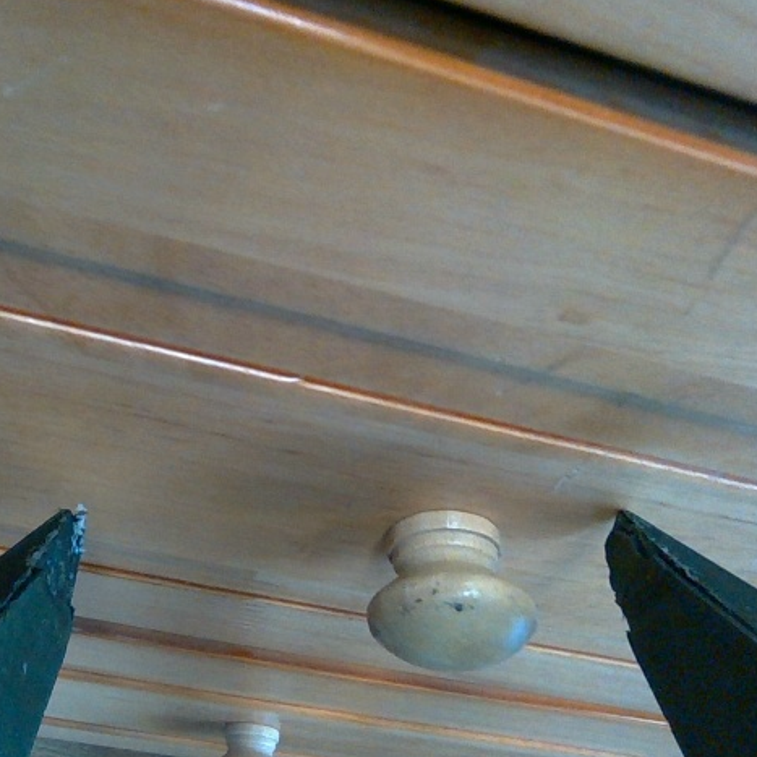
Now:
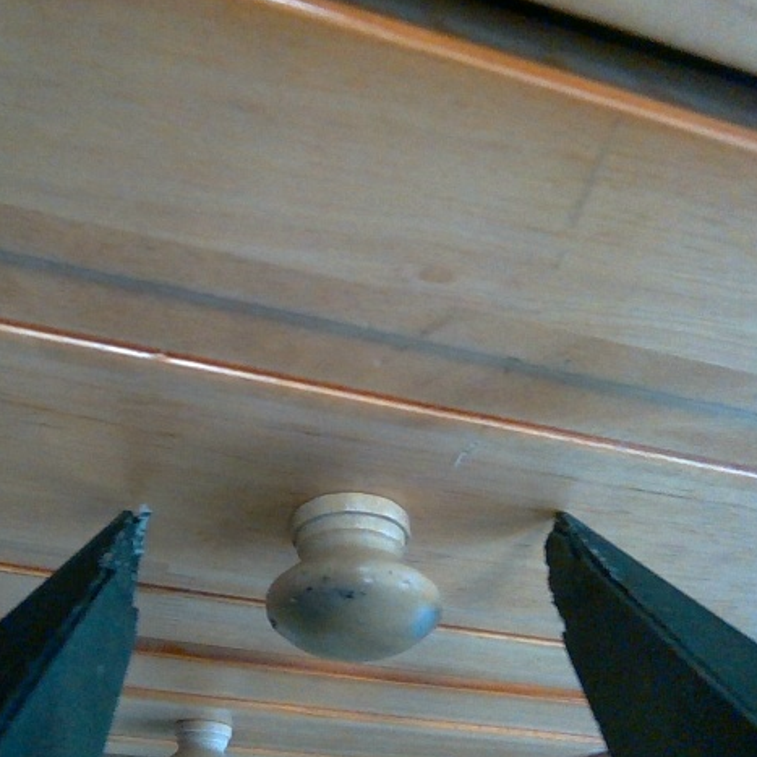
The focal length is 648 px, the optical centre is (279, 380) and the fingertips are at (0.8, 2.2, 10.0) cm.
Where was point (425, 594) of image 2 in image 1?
[527, 609]
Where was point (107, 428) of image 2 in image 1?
[233, 444]
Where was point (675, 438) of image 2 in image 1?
out of view
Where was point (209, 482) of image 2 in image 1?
[316, 496]
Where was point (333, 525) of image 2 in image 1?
[434, 541]
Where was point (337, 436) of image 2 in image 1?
[449, 458]
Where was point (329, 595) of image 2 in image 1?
[439, 607]
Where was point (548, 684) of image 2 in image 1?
[600, 701]
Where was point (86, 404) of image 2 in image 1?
[218, 421]
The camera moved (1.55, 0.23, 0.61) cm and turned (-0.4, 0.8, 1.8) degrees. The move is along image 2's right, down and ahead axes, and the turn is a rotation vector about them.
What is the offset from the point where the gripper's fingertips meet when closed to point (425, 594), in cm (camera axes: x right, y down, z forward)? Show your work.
Match in image 1: (527, 609)
Lens distortion: small
Corrected for the turn = (527, 609) rotated by (0.4, -0.8, -1.8) degrees = (523, 595)
Parallax in x = 523 - 425 = 98 px
Pixels from centre = 523 - 279 = 244 px
Depth = (focal length * move right - pixels from centre * move ahead) / parallax = (648 * 1.55 - 244 * 0.61) / 98 = (1004.4 - 148.84) / 98 = 855.56 / 98 = 8.7 cm
Right of the camera = (x - centre x) * depth / focal length = (425 - 279) * 8.7 / 648 = 2.0 cm
Down from the camera = (y - centre y) * depth / focal length = (594 - 380) * 8.7 / 648 = 2.9 cm
Offset = (right, down, depth) - fingertips = (2.0, 2.9, 8.7) - (0.8, 2.2, 10.0) = (1.2, 0.7, -1.3) cm
Would closing now pinch that exact spot? yes
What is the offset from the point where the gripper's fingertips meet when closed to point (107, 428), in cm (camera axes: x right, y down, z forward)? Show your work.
Match in image 1: (233, 444)
Lens distortion: small
Corrected for the turn = (233, 444) rotated by (0.4, -0.8, -1.8) degrees = (226, 441)
Parallax in x = 226 - 107 = 119 px
Pixels from centre = 226 - 279 = -53 px
Depth = (focal length * move right - pixels from centre * move ahead) / parallax = (648 * 1.55 - (-53) * 0.61) / 119 = (1004.4 - (-32.33)) / 119 = 1036.73 / 119 = 8.7 cm
Right of the camera = (x - centre x) * depth / focal length = (107 - 279) * 8.7 / 648 = -2.3 cm
Down from the camera = (y - centre y) * depth / focal length = (428 - 380) * 8.7 / 648 = 0.6 cm
Offset = (right, down, depth) - fingertips = (-2.3, 0.6, 8.7) - (0.8, 2.2, 10.0) = (-3.1, -1.6, -1.3) cm
Would closing now pinch that exact spot? no
